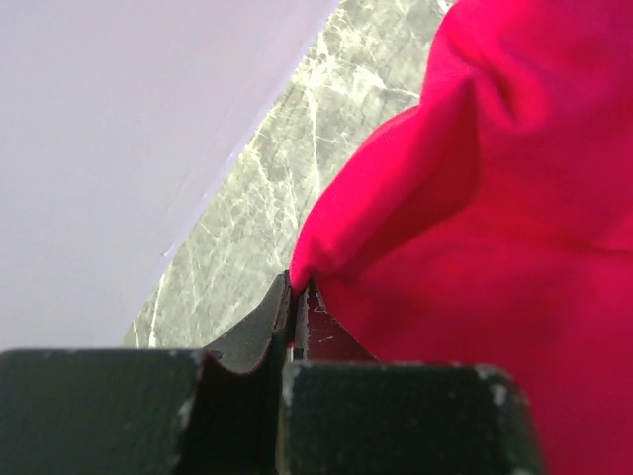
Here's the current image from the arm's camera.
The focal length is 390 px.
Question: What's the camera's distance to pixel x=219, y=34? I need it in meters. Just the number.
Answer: 0.272

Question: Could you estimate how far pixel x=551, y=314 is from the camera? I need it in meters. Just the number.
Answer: 0.147

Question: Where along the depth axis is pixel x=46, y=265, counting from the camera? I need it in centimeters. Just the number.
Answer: 32.7

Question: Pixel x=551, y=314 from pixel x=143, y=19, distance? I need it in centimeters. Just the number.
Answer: 27.9

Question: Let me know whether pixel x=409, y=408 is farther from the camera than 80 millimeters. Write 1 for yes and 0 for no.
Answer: 0

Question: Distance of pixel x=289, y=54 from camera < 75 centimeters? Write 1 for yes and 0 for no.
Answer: 1

